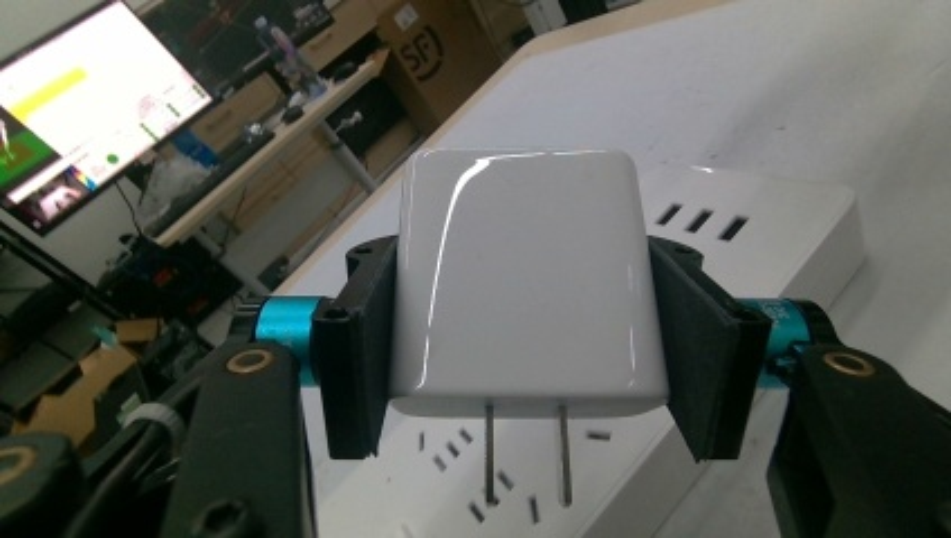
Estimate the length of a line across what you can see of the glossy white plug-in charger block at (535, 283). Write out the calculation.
True size ≈ 4.1 cm
Opposite edges: (398, 283), (651, 283)
Apparent size = 651 − 398 = 253 px
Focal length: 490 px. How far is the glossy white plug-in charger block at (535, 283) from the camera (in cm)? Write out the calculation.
Distance = focal length × true size / apparent size = 490 × 4.1 / 253 = 7.9 cm
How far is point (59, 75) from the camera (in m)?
1.28
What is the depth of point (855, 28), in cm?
27.1
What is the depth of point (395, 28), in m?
2.36
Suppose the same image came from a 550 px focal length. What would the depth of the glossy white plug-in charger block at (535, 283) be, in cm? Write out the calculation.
Distance = focal length × true size / apparent size = 550 × 4.1 / 253 = 8.9 cm
